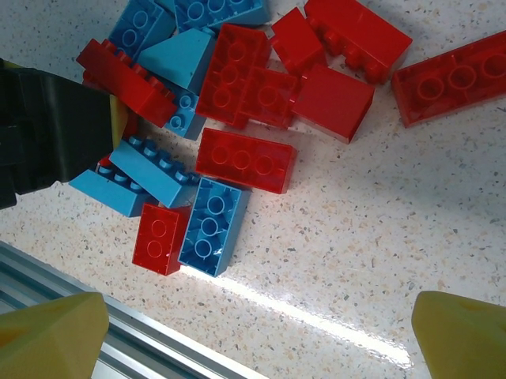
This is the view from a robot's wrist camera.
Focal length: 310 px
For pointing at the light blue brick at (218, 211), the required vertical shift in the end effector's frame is down.
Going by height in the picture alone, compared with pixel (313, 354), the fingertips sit higher.
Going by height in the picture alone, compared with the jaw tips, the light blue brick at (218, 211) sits higher.
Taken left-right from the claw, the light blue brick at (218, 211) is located 2.7 centimeters left.
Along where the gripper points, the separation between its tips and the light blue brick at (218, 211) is 11.9 centimeters.
